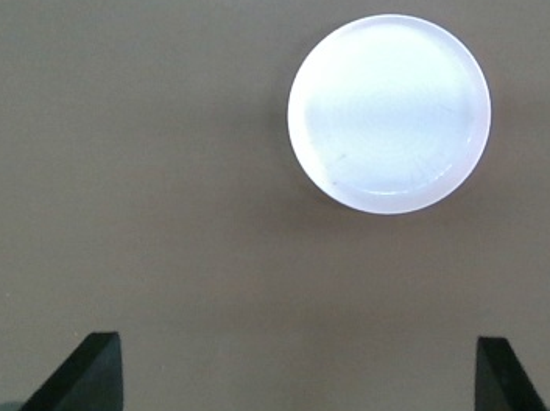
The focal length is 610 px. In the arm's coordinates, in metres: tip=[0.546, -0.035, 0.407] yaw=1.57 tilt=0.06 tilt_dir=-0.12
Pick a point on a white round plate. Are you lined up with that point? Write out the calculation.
White round plate: pixel (390, 106)
Going straight down, the gripper lands at: (330, 117)
Gap right in the picture: about 0.056 m
Gap up in the picture: about 0.009 m
Picture right, in the arm's axes = (cos(yaw), sin(yaw)) = (cos(1.57), sin(1.57)) = (0.001, 1.000)
Picture up, in the arm's axes = (-sin(yaw), cos(yaw)) = (-1.000, 0.001)
Move = gap right * picture right + gap up * picture up = 0.056 * (0.001, 1.000) + 0.009 * (-1.000, 0.001) = (-0.009, 0.056) m
New position = tip + move = (0.546, -0.035) + (-0.009, 0.056) = (0.537, 0.021) m
Length of the move = sqrt((-0.009)^2 + 0.056^2) = 0.057 m
Lined up (within 0.02 m)? 0.057 >= 0.02, so no
